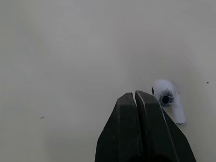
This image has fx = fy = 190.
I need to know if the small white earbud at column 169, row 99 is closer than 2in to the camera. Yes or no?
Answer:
no
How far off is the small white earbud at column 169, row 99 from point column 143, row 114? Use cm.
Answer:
It's about 3.9cm.
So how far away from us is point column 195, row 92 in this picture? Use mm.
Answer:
108mm, roughly.
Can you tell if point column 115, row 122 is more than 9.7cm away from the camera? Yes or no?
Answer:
no
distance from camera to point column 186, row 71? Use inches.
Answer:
4.3in.
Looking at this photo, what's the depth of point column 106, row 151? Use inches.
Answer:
Roughly 2.4in.
